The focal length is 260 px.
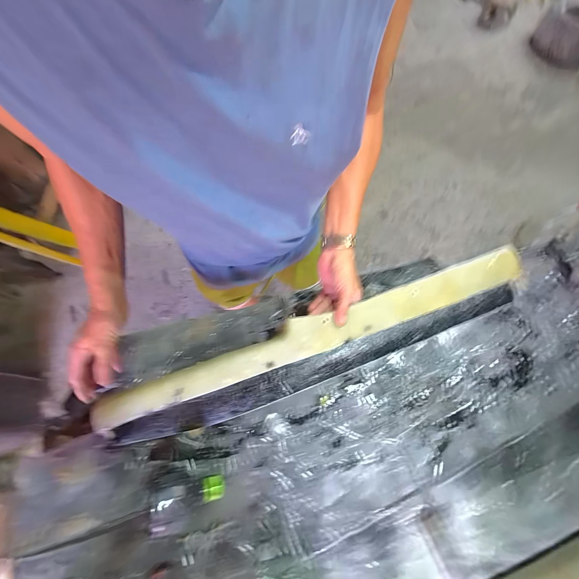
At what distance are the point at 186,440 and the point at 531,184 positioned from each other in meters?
2.168

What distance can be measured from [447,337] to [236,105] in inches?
21.92

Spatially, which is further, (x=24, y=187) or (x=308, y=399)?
(x=24, y=187)

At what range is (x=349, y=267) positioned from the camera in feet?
1.384

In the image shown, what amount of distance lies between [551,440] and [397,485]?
0.965ft

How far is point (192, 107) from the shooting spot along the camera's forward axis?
210 millimetres

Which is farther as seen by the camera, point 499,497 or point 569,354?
point 569,354

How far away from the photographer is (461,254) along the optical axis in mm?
1405

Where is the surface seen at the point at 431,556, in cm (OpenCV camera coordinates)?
(21.1, 39.8, 38.3)

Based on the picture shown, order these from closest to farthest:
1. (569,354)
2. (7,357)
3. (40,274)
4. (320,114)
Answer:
(320,114)
(569,354)
(7,357)
(40,274)

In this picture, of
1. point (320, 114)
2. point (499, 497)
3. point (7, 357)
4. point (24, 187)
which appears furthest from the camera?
point (24, 187)

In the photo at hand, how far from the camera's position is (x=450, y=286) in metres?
0.478

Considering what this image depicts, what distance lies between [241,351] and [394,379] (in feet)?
0.982

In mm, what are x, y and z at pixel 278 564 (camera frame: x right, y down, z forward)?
(-16, 398, 371)

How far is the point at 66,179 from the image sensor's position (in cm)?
34.6

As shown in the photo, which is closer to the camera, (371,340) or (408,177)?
(371,340)

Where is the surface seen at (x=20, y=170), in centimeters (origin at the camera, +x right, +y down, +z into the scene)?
(-157.7, -69.4, 150.4)

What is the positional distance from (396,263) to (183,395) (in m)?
1.357

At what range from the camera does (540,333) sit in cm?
53.5

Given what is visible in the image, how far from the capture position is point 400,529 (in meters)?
0.398

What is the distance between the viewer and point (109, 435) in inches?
15.77

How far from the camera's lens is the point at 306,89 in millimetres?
220

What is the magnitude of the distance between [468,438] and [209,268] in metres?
0.578
